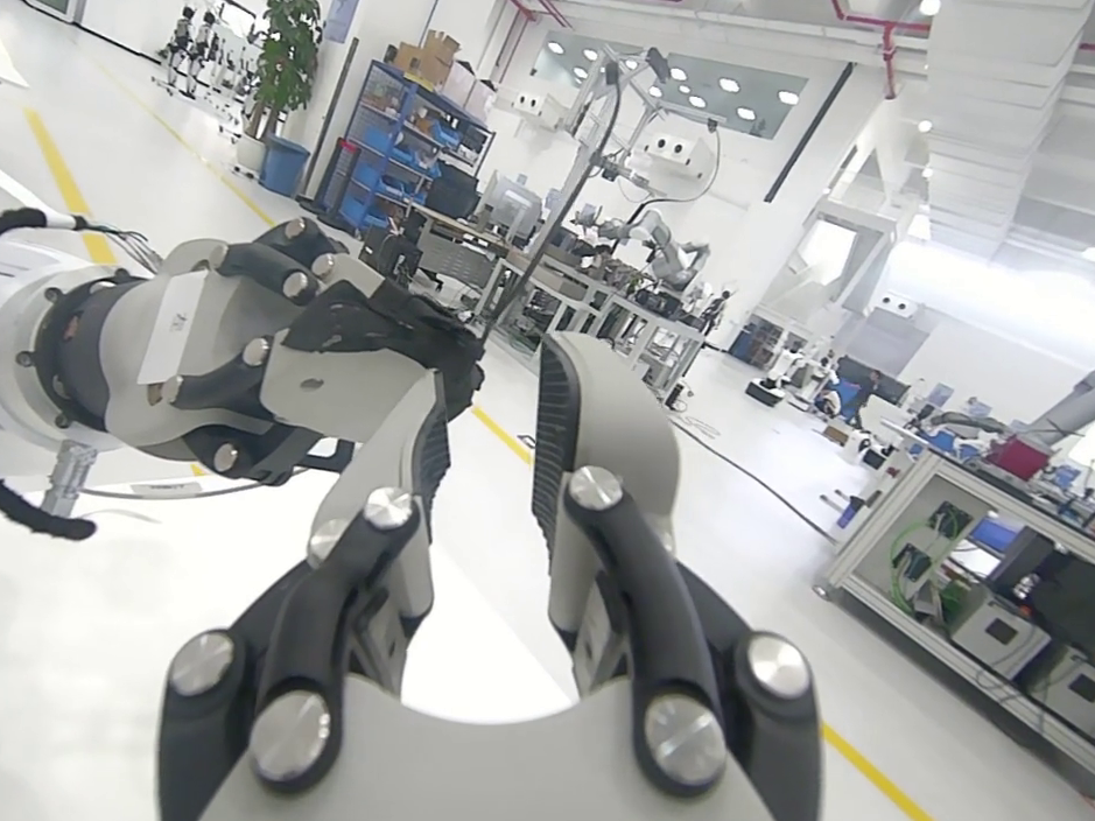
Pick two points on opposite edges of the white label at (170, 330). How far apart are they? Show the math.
True span ≈ 3.9 cm
Edges: (155, 382), (188, 273)
Span in pixels = √((188 − 155)² + (382 − 273)²) = 114 px
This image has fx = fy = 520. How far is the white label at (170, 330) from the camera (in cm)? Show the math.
Distance from the camera = focal length × true span ÷ span in pixels = 520 × 3.9 ÷ 114 = 17.8 cm
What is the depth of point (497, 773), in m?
0.06
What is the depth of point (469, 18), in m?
4.73
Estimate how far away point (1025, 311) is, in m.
5.16
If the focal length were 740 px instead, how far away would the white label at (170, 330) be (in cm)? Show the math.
Distance from the camera = focal length × true span ÷ span in pixels = 740 × 3.9 ÷ 114 = 25.3 cm
